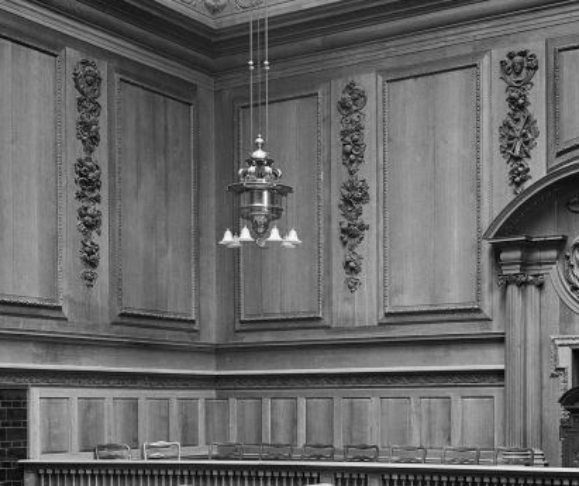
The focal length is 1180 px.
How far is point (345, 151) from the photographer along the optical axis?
17204mm

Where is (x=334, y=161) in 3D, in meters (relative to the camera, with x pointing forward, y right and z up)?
(17.35, 0.67, 1.21)

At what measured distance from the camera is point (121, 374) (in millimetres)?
16315

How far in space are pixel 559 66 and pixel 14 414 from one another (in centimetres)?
834

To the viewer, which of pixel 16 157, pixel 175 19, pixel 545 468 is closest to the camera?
pixel 545 468

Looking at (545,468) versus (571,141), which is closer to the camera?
(545,468)

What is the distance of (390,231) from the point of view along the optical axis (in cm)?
1675

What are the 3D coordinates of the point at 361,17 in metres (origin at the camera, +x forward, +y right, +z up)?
(17.25, 1.06, 3.31)

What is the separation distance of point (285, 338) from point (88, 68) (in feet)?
15.9

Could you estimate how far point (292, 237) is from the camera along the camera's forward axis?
42.7 feet

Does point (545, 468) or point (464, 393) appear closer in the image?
point (545, 468)

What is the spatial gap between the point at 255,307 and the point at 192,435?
213 cm

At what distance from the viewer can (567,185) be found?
15325 millimetres

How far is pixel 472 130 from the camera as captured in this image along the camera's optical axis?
53.1ft

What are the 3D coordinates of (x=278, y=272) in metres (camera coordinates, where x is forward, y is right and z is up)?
(17.74, -0.17, -0.45)

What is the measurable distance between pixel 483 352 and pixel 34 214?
20.4 ft

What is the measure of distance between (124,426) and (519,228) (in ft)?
19.8

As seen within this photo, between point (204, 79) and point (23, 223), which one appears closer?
point (23, 223)

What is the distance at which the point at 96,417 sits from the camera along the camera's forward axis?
15839 mm

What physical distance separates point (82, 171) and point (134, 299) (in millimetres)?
2009

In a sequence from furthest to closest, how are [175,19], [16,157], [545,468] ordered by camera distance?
[175,19] > [16,157] > [545,468]

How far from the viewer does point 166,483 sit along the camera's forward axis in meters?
12.9

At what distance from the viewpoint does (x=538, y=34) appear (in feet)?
51.8
